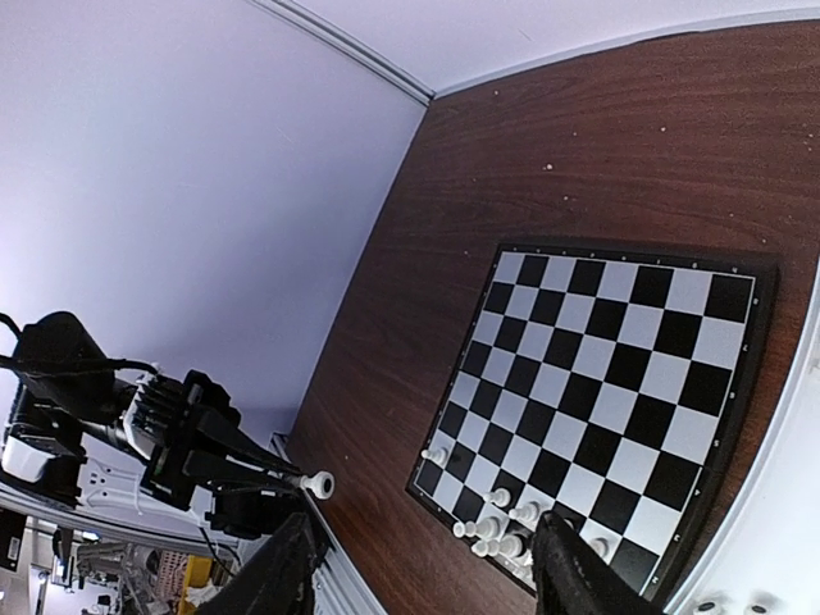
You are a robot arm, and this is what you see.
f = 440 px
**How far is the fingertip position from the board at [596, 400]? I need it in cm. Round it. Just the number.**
25

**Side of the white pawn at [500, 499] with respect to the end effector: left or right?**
right

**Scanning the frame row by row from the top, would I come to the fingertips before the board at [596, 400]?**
no

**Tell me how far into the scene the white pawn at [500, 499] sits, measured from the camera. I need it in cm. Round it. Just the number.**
33

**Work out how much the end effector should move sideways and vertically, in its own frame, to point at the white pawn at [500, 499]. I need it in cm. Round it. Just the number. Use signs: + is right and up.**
7, -19

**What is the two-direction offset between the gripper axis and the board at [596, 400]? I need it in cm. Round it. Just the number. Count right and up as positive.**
13, -10

